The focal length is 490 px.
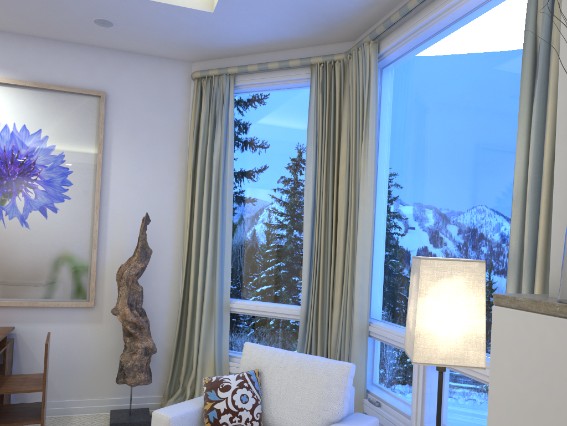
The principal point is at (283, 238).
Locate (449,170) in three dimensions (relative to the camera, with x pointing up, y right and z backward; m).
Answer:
(0.31, 0.75, -2.21)

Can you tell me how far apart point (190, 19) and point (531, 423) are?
2.69 m

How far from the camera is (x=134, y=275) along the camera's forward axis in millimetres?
3202

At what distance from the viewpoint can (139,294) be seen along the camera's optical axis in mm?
3235

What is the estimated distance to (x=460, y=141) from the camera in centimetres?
215

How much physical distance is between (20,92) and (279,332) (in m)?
2.30

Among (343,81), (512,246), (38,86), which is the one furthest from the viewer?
(38,86)

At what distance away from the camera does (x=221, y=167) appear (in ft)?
10.9

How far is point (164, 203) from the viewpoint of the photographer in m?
3.49

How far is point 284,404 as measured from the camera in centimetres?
225

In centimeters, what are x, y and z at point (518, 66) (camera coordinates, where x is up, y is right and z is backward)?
(65, 89, -185)

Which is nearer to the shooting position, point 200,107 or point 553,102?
point 553,102

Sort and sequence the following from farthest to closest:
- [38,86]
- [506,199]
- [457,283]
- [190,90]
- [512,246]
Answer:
[190,90]
[38,86]
[506,199]
[512,246]
[457,283]

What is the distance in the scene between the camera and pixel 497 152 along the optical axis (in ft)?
6.34

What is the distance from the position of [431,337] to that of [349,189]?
5.07 ft

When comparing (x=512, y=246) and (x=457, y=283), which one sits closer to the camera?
(x=457, y=283)

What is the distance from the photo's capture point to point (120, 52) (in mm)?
3393

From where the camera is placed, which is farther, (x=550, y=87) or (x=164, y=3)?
(x=164, y=3)

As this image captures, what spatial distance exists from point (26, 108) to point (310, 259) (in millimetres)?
2098

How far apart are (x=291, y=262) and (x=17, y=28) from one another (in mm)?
2292

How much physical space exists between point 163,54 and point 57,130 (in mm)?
887

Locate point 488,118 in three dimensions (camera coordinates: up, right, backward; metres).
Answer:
(0.49, 0.83, -1.99)

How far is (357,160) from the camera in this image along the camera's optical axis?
2.81m
